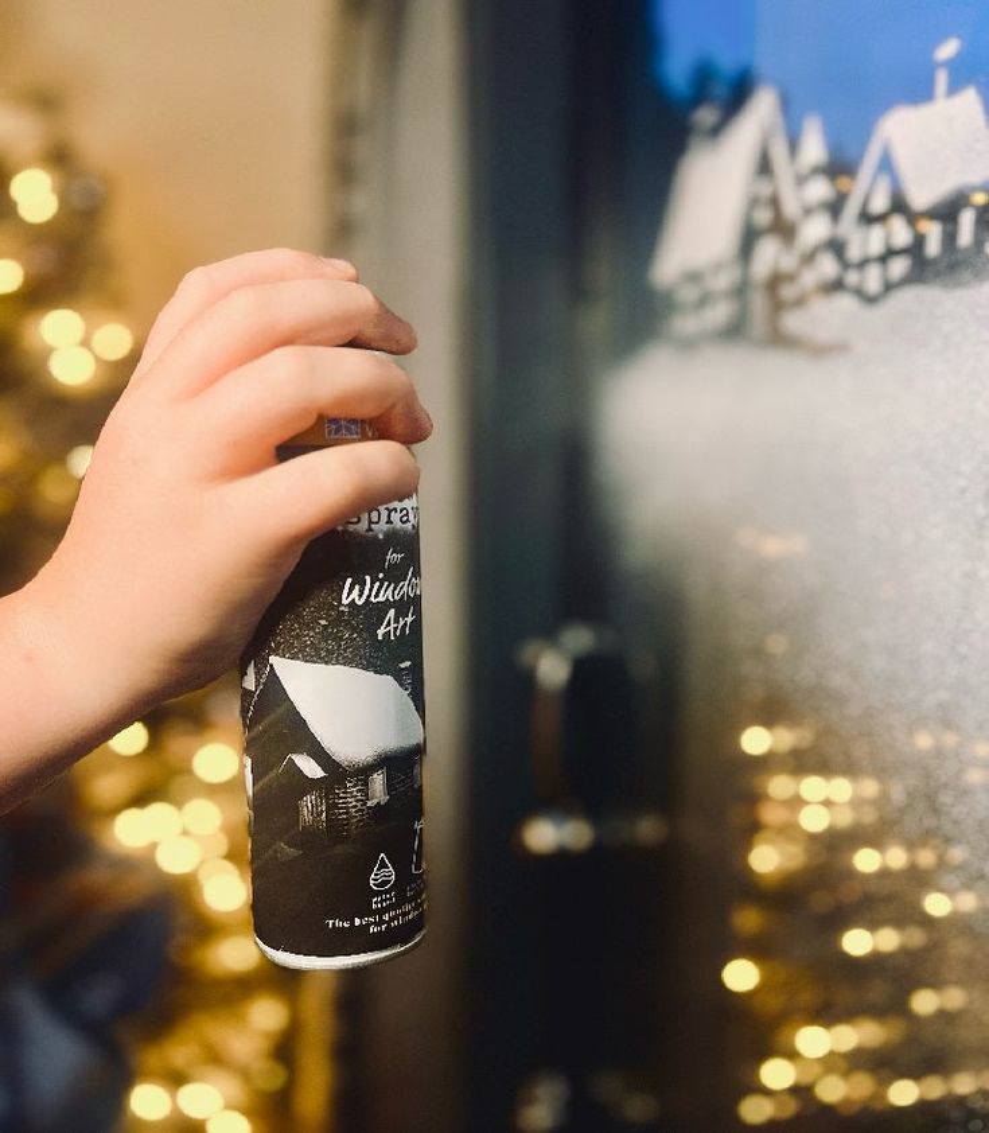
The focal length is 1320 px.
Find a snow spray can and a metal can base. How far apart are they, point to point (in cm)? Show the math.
Snow spray can: pixel (338, 742), depth ≈ 38.5 cm
Metal can base: pixel (334, 958), depth ≈ 39.6 cm
Difference across the image ≈ 6.6 cm
Depth difference = 39.6 - 38.5 = 1.1 cm
Total distance = √(difference across the image² + depth difference²) = √(6.6² + 1.1²) = 6.7 cm
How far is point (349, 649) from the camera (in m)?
0.384
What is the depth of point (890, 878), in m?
0.456
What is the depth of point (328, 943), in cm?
39.6
